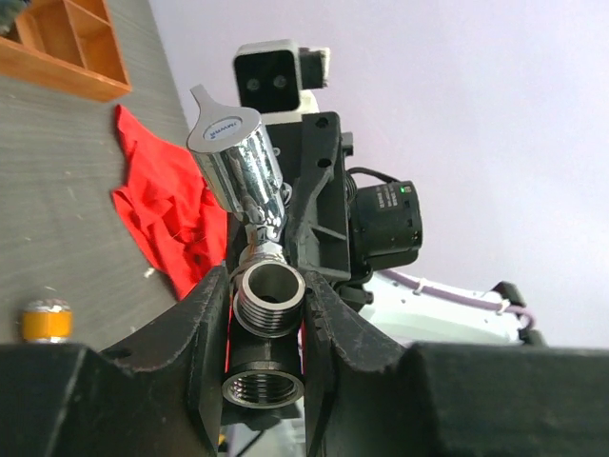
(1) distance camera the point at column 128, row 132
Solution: roughly 55.0 centimeters
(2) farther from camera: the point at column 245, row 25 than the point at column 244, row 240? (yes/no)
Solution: yes
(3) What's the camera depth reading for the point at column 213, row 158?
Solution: roughly 14.0 centimeters
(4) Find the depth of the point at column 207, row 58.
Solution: roughly 78.0 centimeters
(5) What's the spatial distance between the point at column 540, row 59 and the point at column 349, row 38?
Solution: roughly 31.4 centimeters
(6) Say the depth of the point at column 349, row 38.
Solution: roughly 74.1 centimeters
